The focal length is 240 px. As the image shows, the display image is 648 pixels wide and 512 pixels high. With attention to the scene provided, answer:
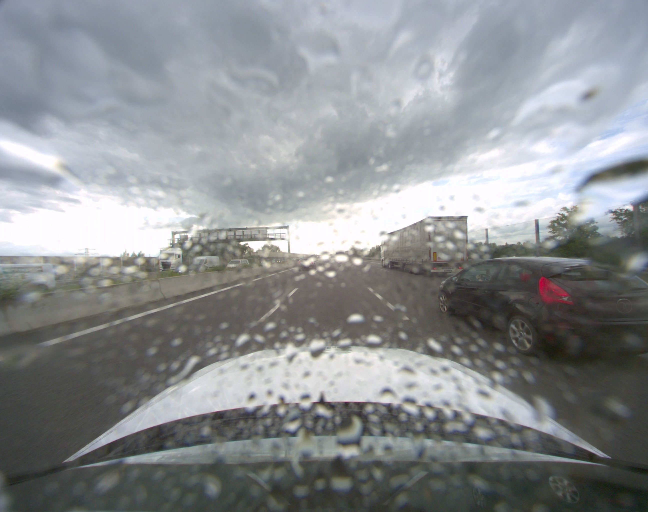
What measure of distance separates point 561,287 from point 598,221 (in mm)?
41207

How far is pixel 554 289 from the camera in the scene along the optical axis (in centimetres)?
321

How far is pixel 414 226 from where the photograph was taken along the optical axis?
1890cm

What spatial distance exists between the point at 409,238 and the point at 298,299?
1423 cm

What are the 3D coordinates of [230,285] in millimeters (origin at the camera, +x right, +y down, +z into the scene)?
(-5695, 1781, 14151)

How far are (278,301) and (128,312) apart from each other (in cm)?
439

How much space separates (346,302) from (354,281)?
6.61 meters

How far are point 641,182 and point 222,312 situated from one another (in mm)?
40310

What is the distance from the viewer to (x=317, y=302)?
795 cm

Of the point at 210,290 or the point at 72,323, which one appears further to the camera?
the point at 210,290

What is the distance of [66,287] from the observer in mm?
6239

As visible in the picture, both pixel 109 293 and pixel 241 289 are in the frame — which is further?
pixel 241 289

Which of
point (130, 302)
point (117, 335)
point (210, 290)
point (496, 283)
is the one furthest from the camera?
point (210, 290)

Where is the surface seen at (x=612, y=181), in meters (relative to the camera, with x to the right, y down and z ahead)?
(32.60, -8.31, 27.81)

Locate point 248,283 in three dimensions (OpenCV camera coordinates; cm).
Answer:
(-473, 172, 1440)

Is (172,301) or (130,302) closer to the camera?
(130,302)

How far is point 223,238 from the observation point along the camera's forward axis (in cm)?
5227

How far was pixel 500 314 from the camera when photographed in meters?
4.09

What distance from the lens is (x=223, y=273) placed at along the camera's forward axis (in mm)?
14993

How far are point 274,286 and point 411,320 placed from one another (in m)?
8.84

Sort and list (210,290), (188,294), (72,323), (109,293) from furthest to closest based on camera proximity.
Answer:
(210,290) → (188,294) → (109,293) → (72,323)

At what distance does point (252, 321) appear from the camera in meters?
5.85

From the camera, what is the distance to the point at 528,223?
64.1 feet
